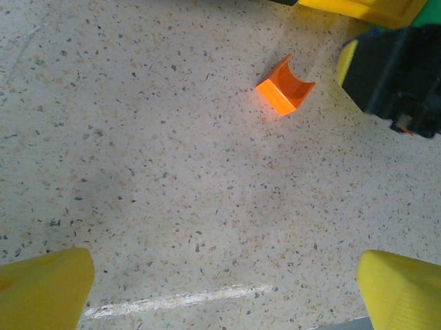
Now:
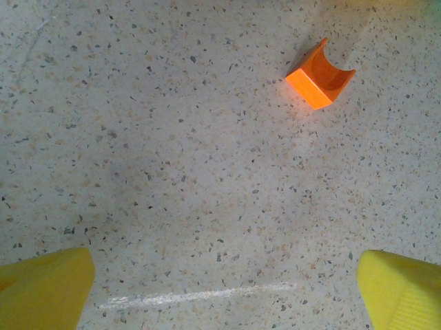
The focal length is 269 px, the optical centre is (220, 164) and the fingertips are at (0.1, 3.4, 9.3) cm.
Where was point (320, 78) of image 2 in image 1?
[286, 88]
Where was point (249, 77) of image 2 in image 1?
[223, 85]
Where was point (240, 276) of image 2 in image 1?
[217, 266]
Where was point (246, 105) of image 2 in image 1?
[221, 110]
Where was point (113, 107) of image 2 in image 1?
[100, 108]
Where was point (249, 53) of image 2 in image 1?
[224, 65]
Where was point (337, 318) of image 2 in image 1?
[305, 304]
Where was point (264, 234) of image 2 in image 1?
[239, 227]
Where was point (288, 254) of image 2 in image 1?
[260, 245]
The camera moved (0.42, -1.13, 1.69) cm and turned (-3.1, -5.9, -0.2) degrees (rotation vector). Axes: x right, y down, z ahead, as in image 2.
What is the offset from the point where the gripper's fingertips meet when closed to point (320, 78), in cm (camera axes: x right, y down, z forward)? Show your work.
In image 1: (286, 88)
Lens distortion: small
Corrected for the turn = (286, 88) rotated by (3.1, 5.9, 0.2) degrees = (318, 70)
Disparity in y = 70 - 78 = -8 px, too small to triangulate
Estimated depth ≈ 17.6 cm
Right of the camera = (x - centre x) × depth / focal length = (320 - 220) × 17.6 / 269 = 6.5 cm
Down from the camera = (y - centre y) × depth / focal length = (78 - 164) × 17.6 / 269 = -5.6 cm
Offset = (right, down, depth) - fingertips = (6.5, -5.6, 17.6) - (0.1, 3.4, 9.3) = (6.4, -9.0, 8.3) cm
Between the fingers? no
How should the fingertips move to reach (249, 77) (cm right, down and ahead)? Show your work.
In image 1: (223, 85)
Lens distortion: small
Corrected for the turn = (223, 85) rotated by (3.1, 5.9, 0.2) degrees = (251, 68)
Disparity in y = 68 - 77 = -9 px, too small to triangulate
Estimated depth ≈ 17.7 cm
Right of the camera = (x - centre x) × depth / focal length = (249 - 220) × 17.7 / 269 = 1.9 cm
Down from the camera = (y - centre y) × depth / focal length = (77 - 164) × 17.7 / 269 = -5.7 cm
Offset = (right, down, depth) - fingertips = (1.9, -5.7, 17.7) - (0.1, 3.4, 9.3) = (1.8, -9.1, 8.4) cm
Between the fingers? no
